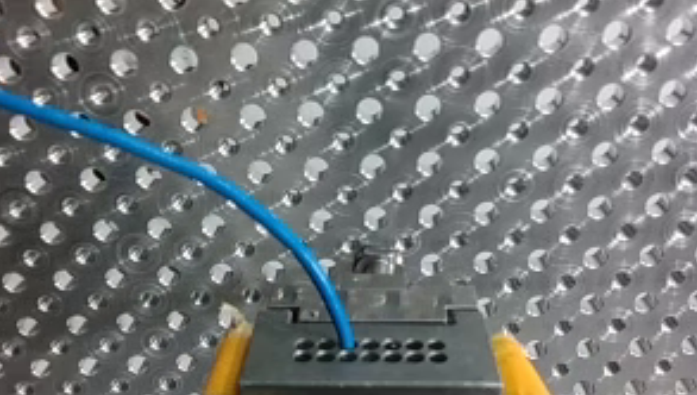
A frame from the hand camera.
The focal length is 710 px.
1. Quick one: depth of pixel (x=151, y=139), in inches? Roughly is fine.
Approximately 10 inches.
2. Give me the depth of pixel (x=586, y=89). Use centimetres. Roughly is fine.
The camera is 24 centimetres from pixel (x=586, y=89).
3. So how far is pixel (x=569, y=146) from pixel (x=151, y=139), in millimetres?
My estimate is 145 millimetres.
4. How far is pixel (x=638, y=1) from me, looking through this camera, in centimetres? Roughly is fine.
It's 23 centimetres away.
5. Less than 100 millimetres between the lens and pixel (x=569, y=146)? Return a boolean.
False
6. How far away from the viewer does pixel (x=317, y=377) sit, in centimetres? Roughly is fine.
It's 12 centimetres away.
